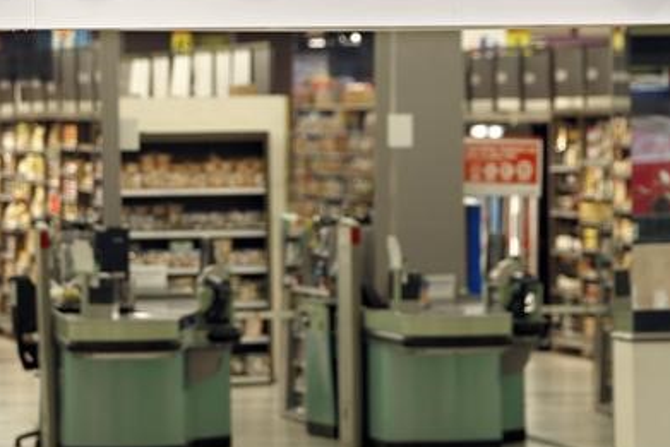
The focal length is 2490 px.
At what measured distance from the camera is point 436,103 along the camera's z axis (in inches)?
668

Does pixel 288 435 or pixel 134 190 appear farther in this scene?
pixel 134 190

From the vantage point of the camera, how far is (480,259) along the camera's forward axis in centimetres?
2166

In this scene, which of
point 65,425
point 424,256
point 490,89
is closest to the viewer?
point 65,425

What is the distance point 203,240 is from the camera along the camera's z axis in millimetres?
18536

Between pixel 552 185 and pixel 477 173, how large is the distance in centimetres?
396

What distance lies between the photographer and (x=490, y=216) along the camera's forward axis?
2193 cm

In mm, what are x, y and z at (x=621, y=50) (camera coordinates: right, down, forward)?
(1590, -962, 13836)

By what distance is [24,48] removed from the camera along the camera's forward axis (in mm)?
23206

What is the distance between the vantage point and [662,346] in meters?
13.3

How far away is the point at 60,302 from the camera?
48.4 ft

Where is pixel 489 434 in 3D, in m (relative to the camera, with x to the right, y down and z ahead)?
(0.91, 1.25, 14.80)

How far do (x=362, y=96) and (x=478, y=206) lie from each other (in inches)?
91.7

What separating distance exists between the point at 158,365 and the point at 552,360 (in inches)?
276

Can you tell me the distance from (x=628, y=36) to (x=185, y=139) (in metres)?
6.41

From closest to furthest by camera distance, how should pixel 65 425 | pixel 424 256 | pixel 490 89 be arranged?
1. pixel 65 425
2. pixel 424 256
3. pixel 490 89

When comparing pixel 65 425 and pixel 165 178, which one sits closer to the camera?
pixel 65 425

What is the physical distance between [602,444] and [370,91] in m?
5.39

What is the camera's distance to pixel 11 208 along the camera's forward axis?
914 inches

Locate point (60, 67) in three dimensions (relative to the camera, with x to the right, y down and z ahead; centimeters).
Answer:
(-237, -135, 2146)

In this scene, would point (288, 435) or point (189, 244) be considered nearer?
point (288, 435)

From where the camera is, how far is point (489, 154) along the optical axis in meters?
17.5

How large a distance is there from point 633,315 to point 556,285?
8.16m
